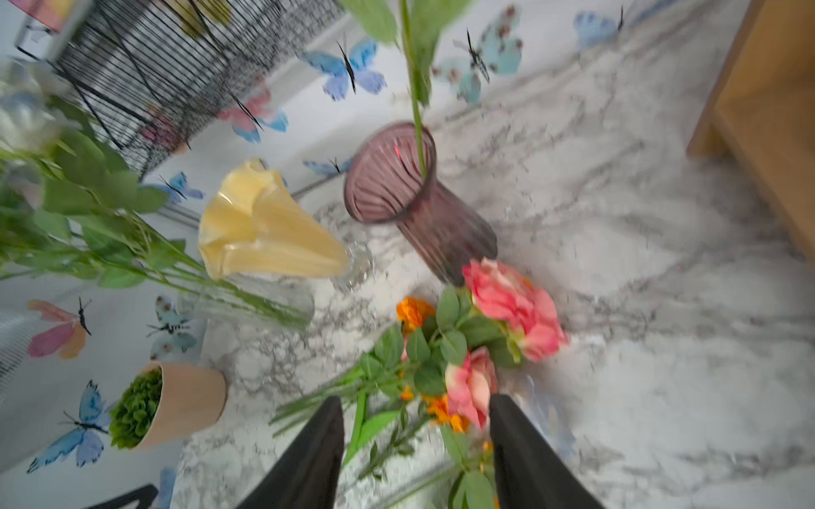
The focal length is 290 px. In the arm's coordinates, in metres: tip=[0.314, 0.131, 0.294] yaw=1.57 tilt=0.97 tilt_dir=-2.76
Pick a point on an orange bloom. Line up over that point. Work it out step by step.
Orange bloom: at (414, 310)
Going straight down, the gripper lands at: (533, 395)
Offset right in the picture ≈ -0.131 m
Offset up in the picture ≈ 0.096 m
Picture right, in the arm's axes = (cos(yaw), sin(yaw)) = (cos(1.57), sin(1.57)) = (0.001, 1.000)
Picture up, in the arm's axes = (-sin(yaw), cos(yaw)) = (-1.000, 0.001)
Move = offset right × picture right + offset up × picture up = -0.131 × (0.001, 1.000) + 0.096 × (-1.000, 0.001) = (-0.096, -0.131) m
New position = tip + move = (0.314, 0.131) + (-0.096, -0.131) = (0.218, 0.000) m
Length of the move = √((-0.096)² + (-0.131)²) = 0.162 m
Lined up before moving (within 0.02 m)? 0.162 ≥ 0.02, so no
